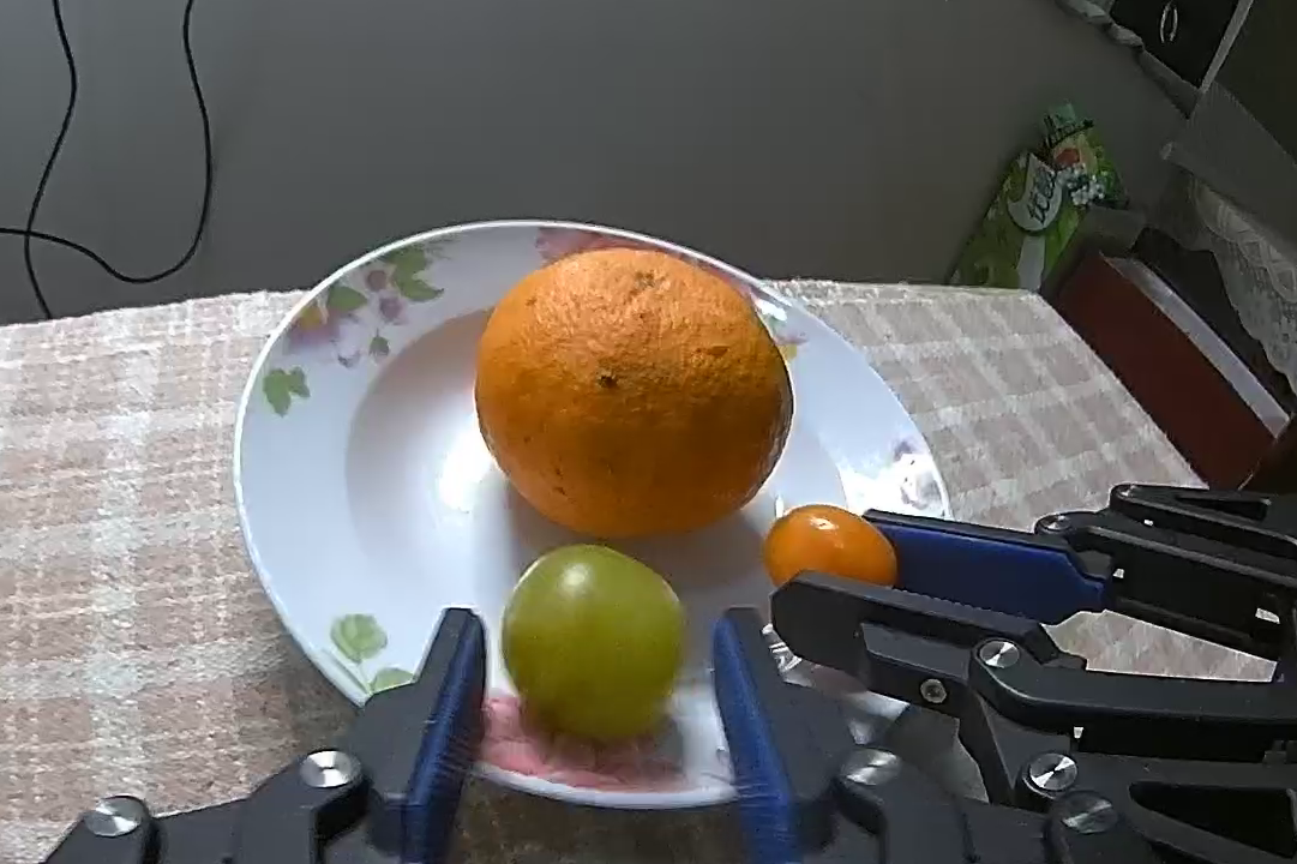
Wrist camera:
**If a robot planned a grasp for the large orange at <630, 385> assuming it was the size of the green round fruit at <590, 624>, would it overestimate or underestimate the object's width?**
Underestimate

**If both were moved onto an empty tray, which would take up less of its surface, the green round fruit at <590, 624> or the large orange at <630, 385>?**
The green round fruit

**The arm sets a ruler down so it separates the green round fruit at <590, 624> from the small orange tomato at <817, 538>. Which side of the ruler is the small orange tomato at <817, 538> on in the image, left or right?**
Right

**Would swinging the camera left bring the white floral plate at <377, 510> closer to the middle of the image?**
Yes

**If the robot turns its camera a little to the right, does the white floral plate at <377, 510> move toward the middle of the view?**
No

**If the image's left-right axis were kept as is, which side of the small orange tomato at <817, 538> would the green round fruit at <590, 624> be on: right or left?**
Left

